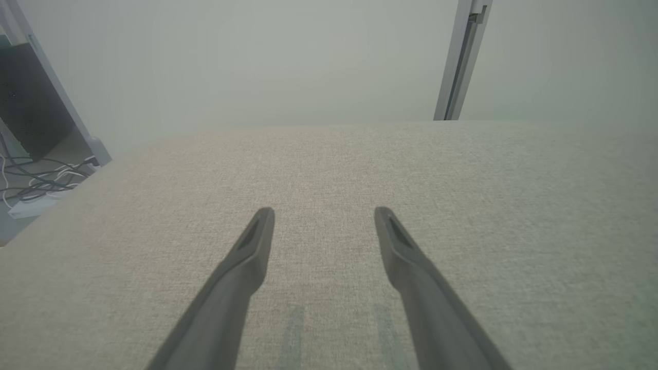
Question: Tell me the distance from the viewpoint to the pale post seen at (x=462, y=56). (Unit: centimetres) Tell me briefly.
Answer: The pale post seen at (x=462, y=56) is at a depth of 56.1 centimetres.

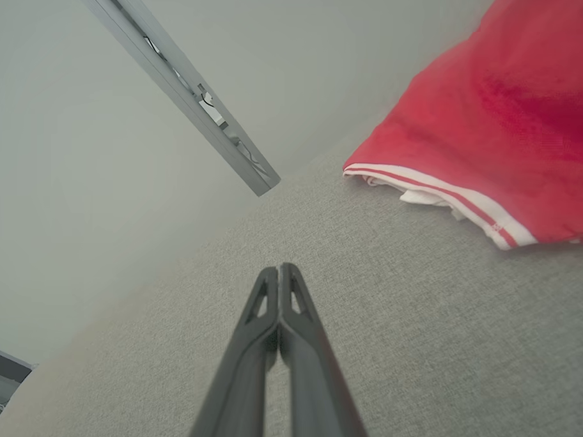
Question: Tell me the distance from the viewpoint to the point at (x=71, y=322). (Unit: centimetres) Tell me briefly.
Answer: The point at (x=71, y=322) is at a depth of 85.0 centimetres.

